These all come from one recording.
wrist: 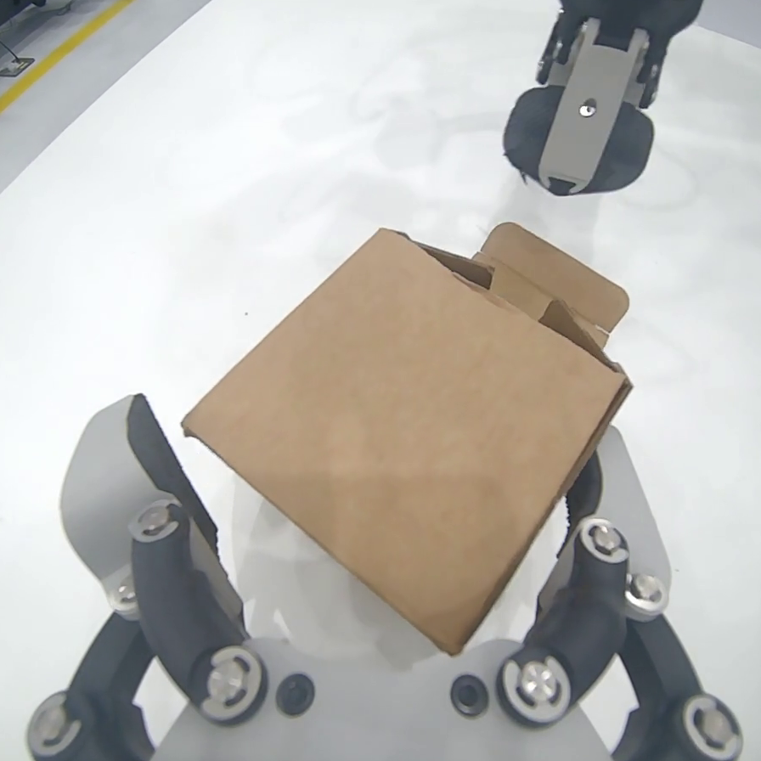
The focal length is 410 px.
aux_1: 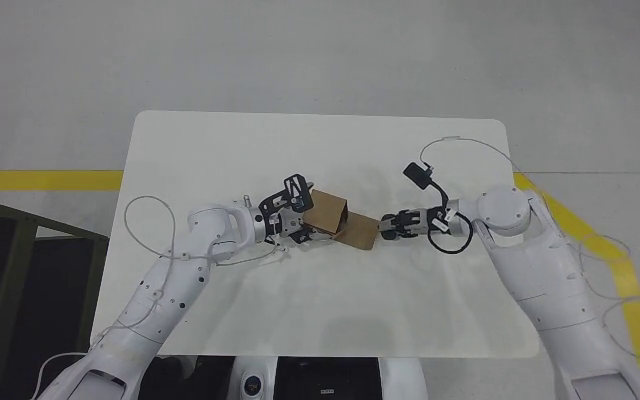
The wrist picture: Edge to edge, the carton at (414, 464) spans 82 mm.
